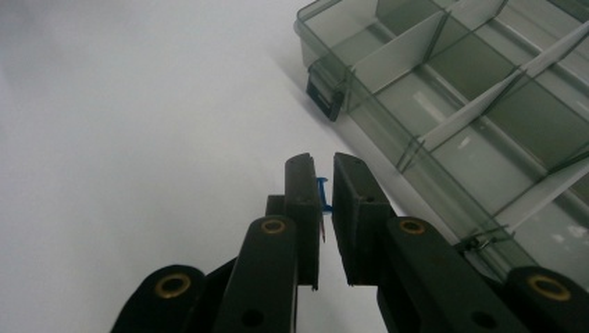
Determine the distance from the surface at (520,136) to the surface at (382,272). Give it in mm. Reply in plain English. The surface at (520,136) and the surface at (382,272) sit about 142 mm from each other.
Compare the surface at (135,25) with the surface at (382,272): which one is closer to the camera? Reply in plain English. The nearer to the camera, of the surface at (135,25) and the surface at (382,272), is the surface at (382,272).
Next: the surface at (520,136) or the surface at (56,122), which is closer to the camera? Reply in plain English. Looking at the surface at (520,136) and the surface at (56,122), what sits nearer the lens is the surface at (520,136).
